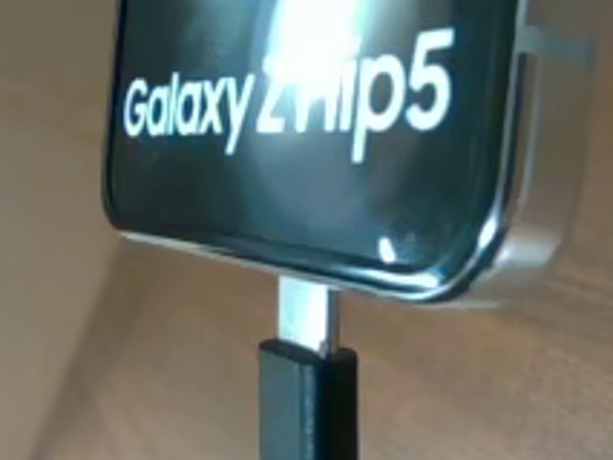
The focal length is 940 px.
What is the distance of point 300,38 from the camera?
8.2 cm

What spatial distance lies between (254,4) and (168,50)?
1.7 centimetres

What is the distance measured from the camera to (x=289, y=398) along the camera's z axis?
0.300ft

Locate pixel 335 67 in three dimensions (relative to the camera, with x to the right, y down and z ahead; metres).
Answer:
(0.002, -0.014, 0.078)

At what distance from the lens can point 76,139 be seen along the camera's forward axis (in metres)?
0.88

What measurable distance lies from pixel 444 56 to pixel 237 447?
0.55 meters

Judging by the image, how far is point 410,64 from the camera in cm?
7.1

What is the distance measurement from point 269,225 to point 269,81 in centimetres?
1.3

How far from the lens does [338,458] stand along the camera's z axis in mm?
90

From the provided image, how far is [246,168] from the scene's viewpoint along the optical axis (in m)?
0.09

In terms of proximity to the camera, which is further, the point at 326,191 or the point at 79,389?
the point at 79,389

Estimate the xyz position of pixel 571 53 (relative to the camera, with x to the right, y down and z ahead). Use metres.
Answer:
(0.018, -0.012, 0.065)

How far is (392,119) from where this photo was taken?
7.2 cm

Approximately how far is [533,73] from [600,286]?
13.87 inches

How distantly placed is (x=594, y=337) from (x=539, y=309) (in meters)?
0.04

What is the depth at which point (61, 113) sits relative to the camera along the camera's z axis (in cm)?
87.3

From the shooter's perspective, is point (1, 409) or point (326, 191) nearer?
point (326, 191)

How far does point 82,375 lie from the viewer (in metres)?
0.87

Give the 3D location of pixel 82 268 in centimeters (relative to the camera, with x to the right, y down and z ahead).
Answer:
(-21.5, 3.7, 90.3)

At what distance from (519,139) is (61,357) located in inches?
35.11

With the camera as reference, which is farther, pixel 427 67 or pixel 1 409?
pixel 1 409
